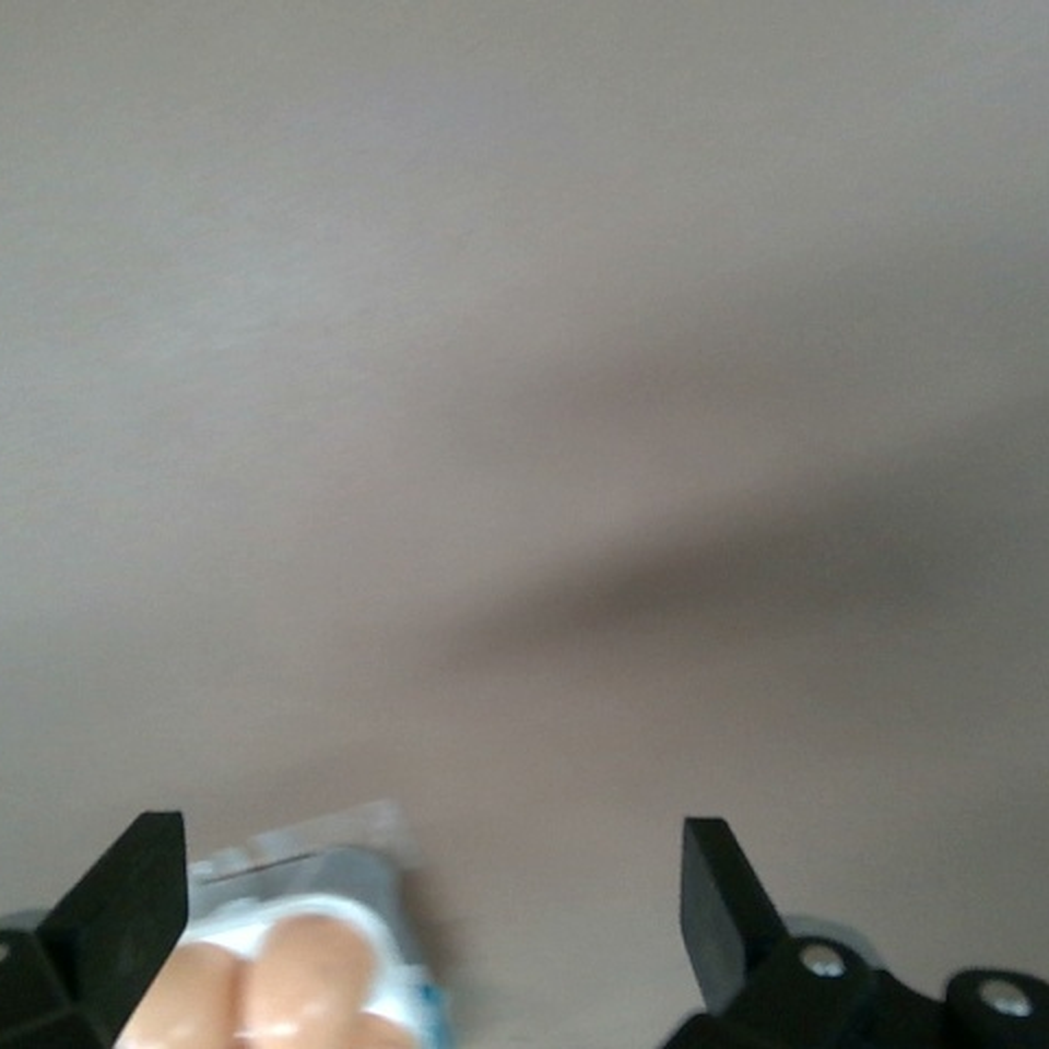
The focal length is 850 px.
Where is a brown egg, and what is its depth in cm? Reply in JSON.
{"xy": [304, 988], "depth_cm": 27.1}
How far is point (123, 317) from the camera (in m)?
0.273
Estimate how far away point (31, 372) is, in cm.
27.9
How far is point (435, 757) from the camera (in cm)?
30.3
